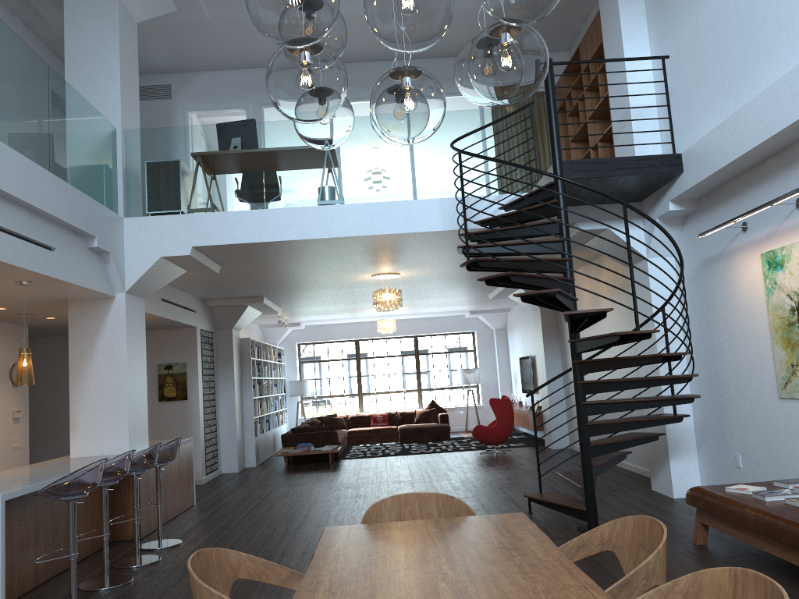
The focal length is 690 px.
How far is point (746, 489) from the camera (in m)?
5.000
